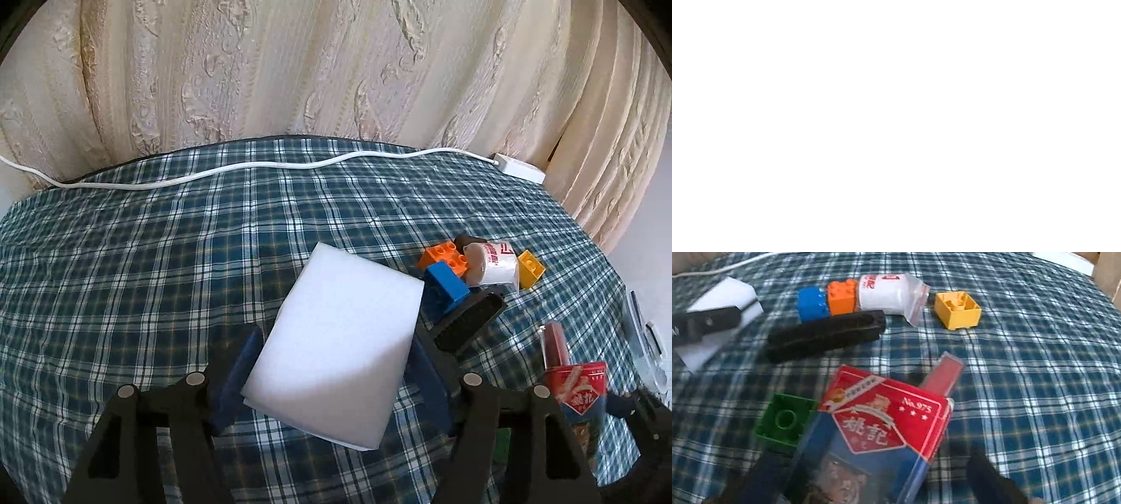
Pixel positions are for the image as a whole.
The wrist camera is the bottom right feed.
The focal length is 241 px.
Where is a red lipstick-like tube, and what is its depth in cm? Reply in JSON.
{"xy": [946, 374], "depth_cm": 14.8}
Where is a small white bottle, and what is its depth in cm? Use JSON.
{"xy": [893, 295], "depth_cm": 18.7}
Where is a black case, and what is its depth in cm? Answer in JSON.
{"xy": [827, 337], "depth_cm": 18.3}
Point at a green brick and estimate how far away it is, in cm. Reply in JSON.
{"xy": [784, 422], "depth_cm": 13.4}
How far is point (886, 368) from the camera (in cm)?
17.5
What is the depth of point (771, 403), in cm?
13.6
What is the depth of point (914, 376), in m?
0.169
